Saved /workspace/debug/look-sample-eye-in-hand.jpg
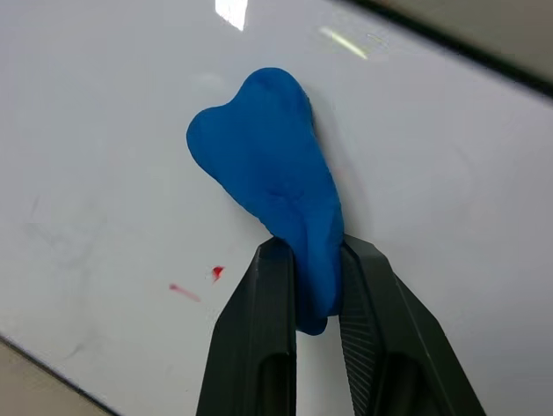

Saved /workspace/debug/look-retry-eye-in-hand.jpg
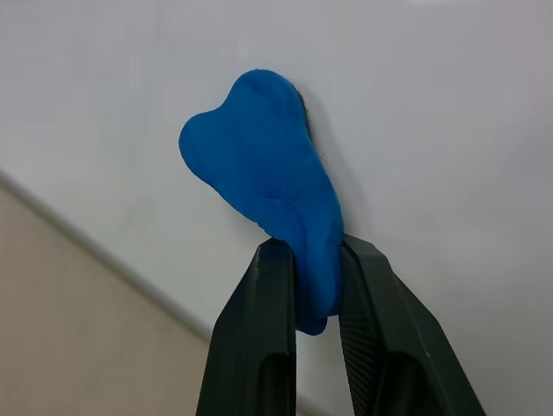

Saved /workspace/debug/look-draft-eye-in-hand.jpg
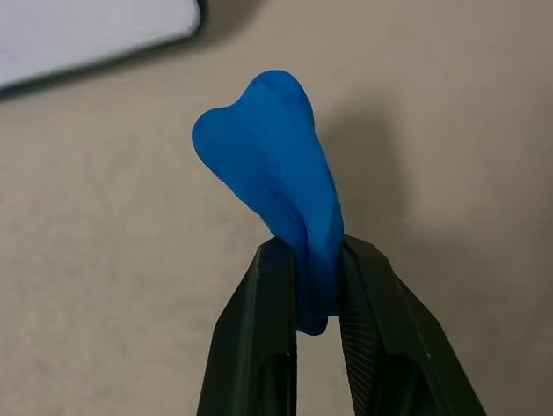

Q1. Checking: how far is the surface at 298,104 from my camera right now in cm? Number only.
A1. 9.6

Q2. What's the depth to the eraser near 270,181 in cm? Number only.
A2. 9.1

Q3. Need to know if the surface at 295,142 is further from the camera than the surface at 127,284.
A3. No

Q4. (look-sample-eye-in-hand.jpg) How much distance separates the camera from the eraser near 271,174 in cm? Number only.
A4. 9.3

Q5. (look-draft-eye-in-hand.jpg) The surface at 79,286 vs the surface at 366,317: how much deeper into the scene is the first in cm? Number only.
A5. 9.4

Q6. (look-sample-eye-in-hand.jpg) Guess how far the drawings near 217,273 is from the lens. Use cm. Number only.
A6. 12.5

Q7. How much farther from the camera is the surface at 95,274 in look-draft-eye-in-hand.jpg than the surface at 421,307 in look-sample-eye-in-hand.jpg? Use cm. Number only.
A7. 9.1

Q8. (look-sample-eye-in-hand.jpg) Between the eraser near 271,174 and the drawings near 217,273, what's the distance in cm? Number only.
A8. 5.0

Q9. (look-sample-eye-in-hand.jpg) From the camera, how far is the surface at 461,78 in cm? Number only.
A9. 9.6

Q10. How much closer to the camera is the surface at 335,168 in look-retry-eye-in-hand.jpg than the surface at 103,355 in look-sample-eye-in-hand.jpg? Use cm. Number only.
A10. 4.2

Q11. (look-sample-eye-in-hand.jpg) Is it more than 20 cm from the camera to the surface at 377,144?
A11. No

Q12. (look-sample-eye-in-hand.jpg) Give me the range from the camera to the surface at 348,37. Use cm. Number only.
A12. 10.2

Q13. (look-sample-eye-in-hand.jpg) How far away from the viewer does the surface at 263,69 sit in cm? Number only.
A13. 9.8

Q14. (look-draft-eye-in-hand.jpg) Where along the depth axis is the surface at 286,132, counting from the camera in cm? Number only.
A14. 9.2

